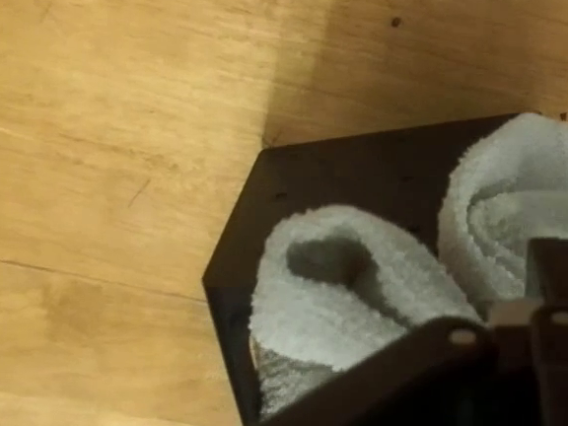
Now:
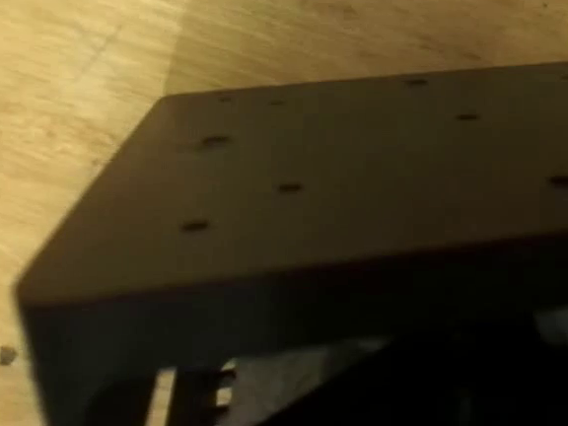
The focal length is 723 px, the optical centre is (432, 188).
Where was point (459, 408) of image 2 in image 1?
on the gripper
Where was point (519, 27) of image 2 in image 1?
[510, 108]
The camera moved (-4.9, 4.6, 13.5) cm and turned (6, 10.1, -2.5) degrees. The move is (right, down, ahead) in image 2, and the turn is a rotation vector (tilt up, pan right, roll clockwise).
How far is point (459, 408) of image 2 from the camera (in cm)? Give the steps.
In image 1: it moves with the camera, so can't triangulate
Depth by eye ≈ 11.8 cm
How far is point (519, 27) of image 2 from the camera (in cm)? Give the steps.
In image 1: (510, 108)
Lens distortion: small
With the camera's turn undone = (510, 108) rotated by (-6, -10.1, 2.5) degrees = (384, 185)
Disparity in y = 185 - 27 = 158 px
Pixels from centre = 185 - 188 = -3 px
Depth = (focal length · move down - pixels from centre · move ahead) / disparity = (723 · 4.6 - (-3) · 13.5) / 158 = (3325.8 - (-40.5)) / 158 = 3366.3 / 158 = 21.3 cm
